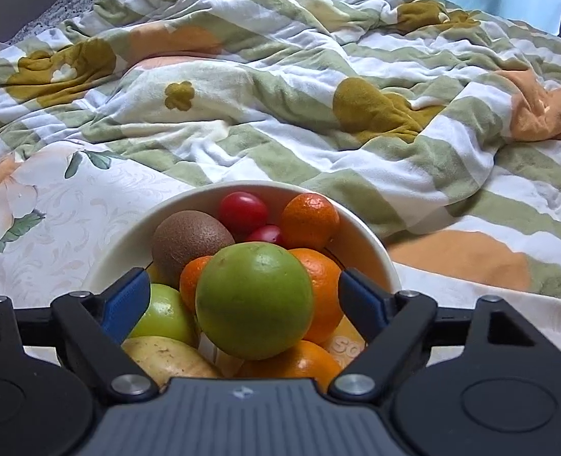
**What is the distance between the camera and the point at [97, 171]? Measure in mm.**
344

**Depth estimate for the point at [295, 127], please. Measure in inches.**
25

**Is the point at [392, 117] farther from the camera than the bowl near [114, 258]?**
yep

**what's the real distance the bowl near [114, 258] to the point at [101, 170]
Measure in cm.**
15

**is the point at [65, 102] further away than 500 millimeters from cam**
yep

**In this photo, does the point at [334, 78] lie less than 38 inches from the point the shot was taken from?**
yep

